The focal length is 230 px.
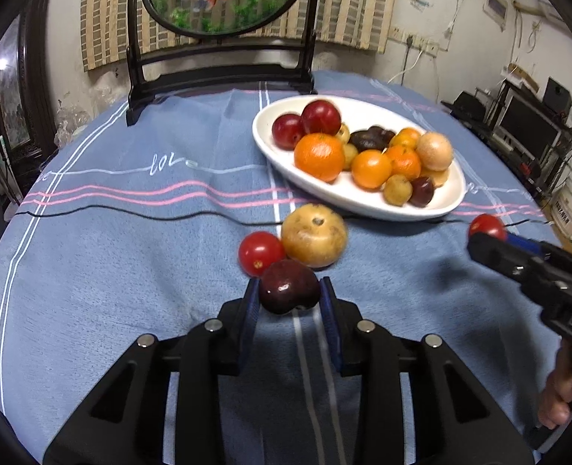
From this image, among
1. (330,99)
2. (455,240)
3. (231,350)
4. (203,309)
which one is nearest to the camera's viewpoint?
(231,350)

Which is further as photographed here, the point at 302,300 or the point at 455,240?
the point at 455,240

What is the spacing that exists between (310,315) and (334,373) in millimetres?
41

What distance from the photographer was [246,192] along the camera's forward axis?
201 millimetres

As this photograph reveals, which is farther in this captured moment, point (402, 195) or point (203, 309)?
point (402, 195)

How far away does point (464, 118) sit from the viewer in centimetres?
81.3

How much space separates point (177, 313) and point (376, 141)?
257 mm

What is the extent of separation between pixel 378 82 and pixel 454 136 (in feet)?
0.919

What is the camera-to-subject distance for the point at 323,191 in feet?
0.531

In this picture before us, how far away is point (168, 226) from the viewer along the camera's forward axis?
0.168 m

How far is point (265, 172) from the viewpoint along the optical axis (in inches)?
8.57

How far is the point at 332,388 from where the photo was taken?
0.353ft

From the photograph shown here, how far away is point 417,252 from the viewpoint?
173 mm

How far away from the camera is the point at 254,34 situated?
0.655 metres

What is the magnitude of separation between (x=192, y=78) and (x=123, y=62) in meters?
0.868

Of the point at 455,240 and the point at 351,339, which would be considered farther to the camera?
the point at 455,240

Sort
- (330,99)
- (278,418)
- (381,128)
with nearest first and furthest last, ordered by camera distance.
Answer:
(278,418)
(381,128)
(330,99)

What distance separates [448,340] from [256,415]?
0.140 m

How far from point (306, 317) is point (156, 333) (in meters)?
0.096

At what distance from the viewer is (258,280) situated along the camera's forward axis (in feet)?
0.380

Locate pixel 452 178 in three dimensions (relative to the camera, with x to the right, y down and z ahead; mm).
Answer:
(200, -63, 215)

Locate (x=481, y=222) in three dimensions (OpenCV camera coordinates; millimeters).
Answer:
(120, -5, 102)

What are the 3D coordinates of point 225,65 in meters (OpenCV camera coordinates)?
(-0.117, -0.319, 0.343)
